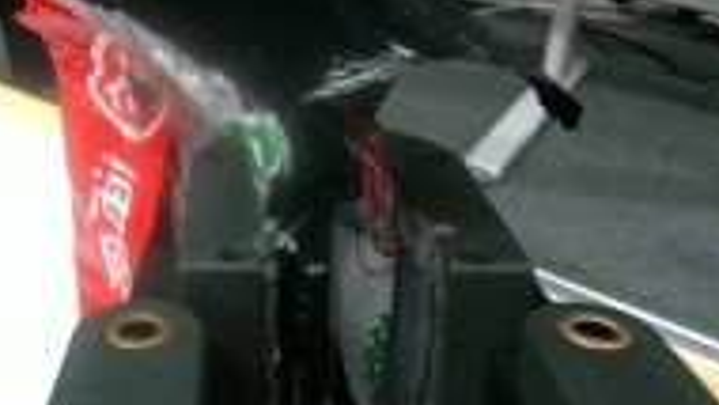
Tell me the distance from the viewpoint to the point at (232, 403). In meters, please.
0.080 m
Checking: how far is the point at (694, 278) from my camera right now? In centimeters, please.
139.5 cm
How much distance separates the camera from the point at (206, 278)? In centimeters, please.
7.6 cm
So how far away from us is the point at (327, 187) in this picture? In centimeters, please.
9.0 cm
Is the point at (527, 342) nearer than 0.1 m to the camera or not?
Yep
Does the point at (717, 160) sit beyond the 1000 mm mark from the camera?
Yep
